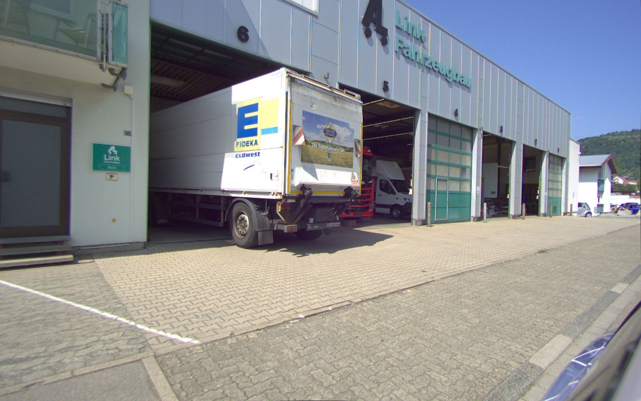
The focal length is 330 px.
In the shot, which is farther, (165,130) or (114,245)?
(165,130)

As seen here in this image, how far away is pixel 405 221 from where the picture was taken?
15.8m

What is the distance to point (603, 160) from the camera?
3588cm

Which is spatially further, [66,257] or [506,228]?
[506,228]

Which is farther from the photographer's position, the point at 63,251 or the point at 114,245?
the point at 114,245

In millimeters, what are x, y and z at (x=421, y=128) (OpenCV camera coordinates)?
(4376, -2747, 13817)

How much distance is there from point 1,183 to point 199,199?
15.3 feet

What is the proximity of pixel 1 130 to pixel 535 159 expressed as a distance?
3928cm

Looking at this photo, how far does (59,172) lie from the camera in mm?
6211

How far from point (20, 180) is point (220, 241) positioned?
3.86 m

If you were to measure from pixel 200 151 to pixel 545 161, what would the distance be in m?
25.6

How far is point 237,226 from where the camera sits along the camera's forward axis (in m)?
7.75

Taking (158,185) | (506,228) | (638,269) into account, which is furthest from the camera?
(506,228)

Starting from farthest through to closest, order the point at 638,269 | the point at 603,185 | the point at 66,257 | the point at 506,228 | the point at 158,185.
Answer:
the point at 603,185, the point at 506,228, the point at 158,185, the point at 638,269, the point at 66,257

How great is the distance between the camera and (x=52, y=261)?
5475 millimetres

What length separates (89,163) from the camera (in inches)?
250

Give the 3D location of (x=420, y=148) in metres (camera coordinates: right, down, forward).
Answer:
(4.37, -1.94, 13.84)

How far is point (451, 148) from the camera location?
15915mm

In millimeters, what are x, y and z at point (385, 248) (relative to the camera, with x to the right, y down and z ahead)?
(1700, 1233, 8145)

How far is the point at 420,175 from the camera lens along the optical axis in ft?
45.7

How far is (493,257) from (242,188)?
5.98 meters

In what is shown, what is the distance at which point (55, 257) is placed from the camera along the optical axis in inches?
220

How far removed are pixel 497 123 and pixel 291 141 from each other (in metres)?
16.5
